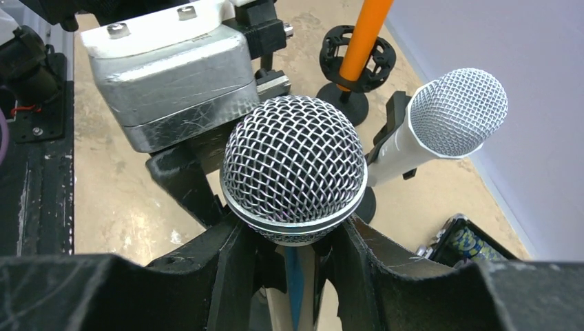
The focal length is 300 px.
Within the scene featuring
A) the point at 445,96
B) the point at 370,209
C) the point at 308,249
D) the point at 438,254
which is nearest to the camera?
the point at 308,249

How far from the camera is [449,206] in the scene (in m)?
0.538

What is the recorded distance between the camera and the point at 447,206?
1.762 ft

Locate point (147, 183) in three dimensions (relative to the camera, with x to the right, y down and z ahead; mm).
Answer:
(-247, 22, 491)

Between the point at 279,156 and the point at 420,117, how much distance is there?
0.387 feet

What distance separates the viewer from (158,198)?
48.1cm

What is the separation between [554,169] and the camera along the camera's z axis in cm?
47.7

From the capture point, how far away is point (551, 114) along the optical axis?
46.3cm

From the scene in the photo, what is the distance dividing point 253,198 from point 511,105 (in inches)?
23.24

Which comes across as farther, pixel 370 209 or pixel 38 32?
pixel 38 32

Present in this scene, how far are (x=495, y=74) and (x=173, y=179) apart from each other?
0.603 m

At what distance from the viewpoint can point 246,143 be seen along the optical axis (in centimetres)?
9.3

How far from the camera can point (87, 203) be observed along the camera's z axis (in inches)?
18.26

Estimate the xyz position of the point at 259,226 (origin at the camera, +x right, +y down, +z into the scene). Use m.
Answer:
(-0.012, 0.018, 0.094)

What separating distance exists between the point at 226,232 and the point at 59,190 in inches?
19.93

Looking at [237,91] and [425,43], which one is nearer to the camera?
[237,91]

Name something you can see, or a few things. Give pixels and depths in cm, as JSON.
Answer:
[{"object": "white microphone", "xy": [448, 114], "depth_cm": 15.8}]

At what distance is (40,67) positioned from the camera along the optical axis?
485mm
